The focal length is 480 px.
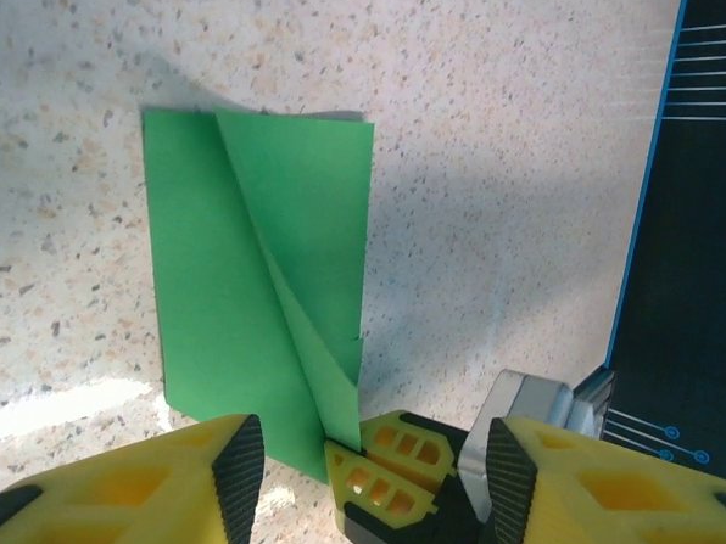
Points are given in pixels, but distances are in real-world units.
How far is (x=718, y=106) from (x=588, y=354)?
359 millimetres

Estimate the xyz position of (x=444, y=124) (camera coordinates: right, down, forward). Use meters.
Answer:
(0.044, -0.079, 0.253)

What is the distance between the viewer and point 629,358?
0.69 m

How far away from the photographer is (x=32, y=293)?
13.0cm

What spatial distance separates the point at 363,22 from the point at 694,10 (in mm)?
630

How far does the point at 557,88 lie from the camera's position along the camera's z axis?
1.139 ft

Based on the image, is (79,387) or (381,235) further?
(381,235)

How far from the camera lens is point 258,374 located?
195 mm

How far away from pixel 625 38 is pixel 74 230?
49.2 cm

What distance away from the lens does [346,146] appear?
0.20 m

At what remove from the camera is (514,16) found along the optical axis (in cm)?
28.2

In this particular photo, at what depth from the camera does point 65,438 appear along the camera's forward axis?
14.5cm

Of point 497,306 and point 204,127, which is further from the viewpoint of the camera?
point 497,306

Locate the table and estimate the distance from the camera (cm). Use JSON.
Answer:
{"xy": [526, 156], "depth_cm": 33.5}

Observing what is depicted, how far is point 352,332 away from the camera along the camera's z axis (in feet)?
0.77

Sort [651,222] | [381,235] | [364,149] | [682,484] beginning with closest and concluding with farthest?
1. [682,484]
2. [364,149]
3. [381,235]
4. [651,222]

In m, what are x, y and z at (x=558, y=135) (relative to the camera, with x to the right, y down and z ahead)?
(0.154, -0.107, 0.368)

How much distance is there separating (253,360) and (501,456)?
0.13m
